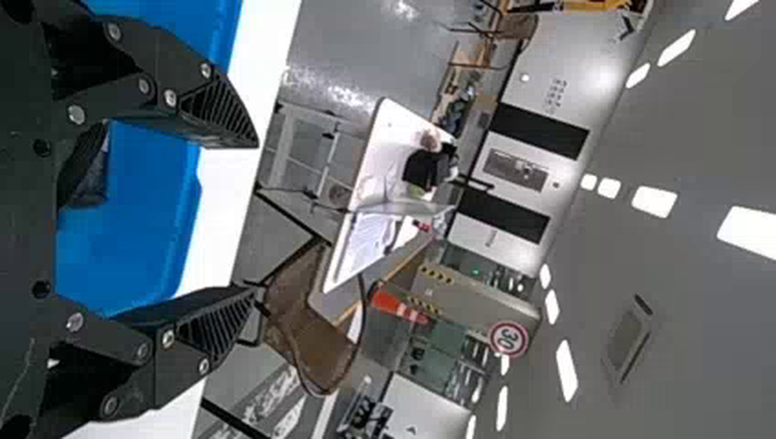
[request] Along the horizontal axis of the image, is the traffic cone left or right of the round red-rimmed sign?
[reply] left
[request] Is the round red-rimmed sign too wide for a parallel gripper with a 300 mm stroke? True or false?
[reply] true
